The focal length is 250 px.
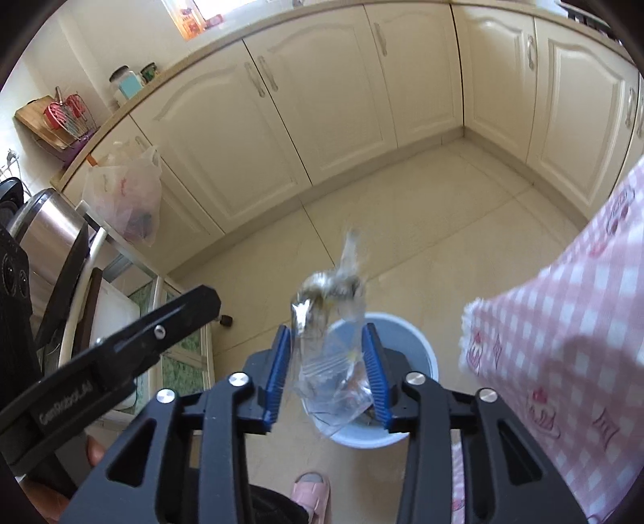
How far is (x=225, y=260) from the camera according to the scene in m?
1.042

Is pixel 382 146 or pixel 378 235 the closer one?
pixel 378 235

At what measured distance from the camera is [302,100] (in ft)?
2.322

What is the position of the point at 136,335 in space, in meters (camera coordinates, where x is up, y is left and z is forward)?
(-0.024, 0.069, 0.069)

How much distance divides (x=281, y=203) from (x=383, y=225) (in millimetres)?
438

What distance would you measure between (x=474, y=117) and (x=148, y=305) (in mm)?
1496

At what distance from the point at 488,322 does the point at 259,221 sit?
96.9 centimetres

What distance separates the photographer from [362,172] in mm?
1041

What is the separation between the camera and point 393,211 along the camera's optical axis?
2.986ft

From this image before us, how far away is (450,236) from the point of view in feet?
2.551

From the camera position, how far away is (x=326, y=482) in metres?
0.476

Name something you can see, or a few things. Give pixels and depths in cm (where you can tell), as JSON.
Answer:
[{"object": "filled translucent shopping bag", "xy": [125, 194], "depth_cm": 56.5}, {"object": "pink slipper", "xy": [312, 496]}, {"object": "crumpled clear plastic bag", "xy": [330, 323]}]

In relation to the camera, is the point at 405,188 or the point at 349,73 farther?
the point at 405,188

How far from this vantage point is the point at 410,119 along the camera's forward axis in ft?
2.908

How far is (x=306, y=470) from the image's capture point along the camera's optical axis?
0.517m

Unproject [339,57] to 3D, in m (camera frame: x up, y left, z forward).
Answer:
(0.720, -0.049, 0.611)

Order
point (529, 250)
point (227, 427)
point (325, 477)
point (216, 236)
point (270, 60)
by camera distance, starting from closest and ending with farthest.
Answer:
point (227, 427) < point (325, 477) < point (270, 60) < point (529, 250) < point (216, 236)

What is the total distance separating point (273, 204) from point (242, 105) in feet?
1.465
